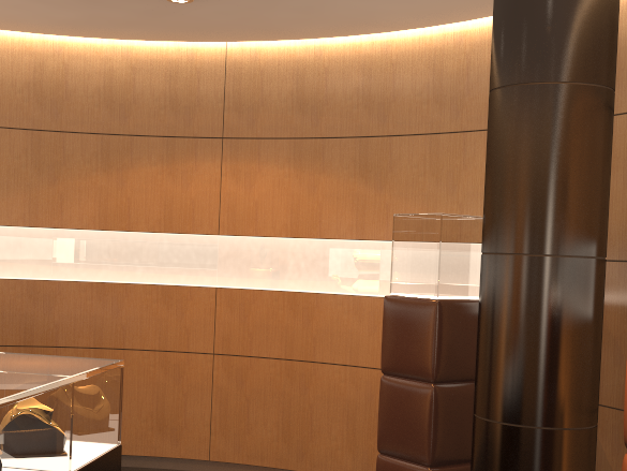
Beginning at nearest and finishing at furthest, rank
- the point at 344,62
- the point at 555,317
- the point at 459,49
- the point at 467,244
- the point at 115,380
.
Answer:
1. the point at 115,380
2. the point at 555,317
3. the point at 467,244
4. the point at 459,49
5. the point at 344,62

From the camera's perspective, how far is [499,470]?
475 centimetres

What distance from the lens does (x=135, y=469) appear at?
726 centimetres

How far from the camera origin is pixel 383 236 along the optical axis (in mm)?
6861

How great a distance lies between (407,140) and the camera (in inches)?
267

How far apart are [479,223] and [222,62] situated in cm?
261

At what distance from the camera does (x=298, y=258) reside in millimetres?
7149

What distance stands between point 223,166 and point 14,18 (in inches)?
73.2

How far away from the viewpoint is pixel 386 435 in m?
5.79

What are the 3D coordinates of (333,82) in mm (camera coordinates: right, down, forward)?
(145, -1126, 7094)

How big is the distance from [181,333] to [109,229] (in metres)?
0.98

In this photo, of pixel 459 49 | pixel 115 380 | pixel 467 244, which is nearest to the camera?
pixel 115 380

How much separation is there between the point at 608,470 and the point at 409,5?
303cm

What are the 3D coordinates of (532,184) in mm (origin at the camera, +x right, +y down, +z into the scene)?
(1058, -247, 4736)

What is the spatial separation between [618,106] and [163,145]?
338 centimetres

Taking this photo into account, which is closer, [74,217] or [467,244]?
[467,244]

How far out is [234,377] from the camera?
7246 mm

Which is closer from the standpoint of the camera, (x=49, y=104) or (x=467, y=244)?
(x=467, y=244)

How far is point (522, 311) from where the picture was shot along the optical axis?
4729 millimetres

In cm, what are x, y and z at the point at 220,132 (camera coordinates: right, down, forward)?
(-72, -79, 732)

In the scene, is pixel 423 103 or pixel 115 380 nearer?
pixel 115 380

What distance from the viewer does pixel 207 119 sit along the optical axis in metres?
7.33

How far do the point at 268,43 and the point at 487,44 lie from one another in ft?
5.61
